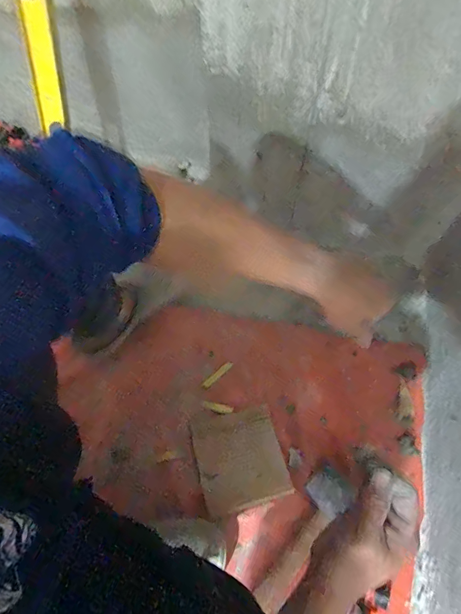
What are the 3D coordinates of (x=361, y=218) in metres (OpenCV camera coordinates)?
(0.267, -0.179, 0.739)

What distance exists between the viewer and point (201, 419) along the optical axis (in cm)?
65.9

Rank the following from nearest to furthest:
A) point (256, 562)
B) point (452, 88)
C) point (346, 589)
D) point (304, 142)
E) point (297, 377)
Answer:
point (346, 589) → point (452, 88) → point (256, 562) → point (304, 142) → point (297, 377)

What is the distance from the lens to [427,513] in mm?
570

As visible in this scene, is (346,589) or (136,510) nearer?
(346,589)

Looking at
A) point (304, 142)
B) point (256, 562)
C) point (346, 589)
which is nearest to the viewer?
point (346, 589)

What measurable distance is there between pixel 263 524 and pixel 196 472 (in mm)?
134

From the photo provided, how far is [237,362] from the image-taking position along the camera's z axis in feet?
2.295

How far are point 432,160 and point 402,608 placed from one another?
2.240 ft

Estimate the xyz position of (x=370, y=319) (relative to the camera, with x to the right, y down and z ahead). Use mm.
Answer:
(314, 29, 814)

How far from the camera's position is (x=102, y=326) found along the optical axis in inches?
26.27

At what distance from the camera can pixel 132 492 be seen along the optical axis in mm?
596

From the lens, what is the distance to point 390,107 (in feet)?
1.777

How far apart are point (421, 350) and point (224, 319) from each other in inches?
14.66

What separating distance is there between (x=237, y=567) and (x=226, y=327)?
0.393 meters

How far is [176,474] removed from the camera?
612 millimetres

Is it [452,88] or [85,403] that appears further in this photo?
[85,403]

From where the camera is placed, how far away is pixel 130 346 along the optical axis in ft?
2.242

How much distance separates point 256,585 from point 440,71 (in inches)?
30.34

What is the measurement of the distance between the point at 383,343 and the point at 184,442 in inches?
16.74

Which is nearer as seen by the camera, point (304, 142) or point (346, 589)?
point (346, 589)

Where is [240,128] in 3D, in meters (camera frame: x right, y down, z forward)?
(0.017, -0.309, 0.630)

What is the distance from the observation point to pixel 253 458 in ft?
2.079
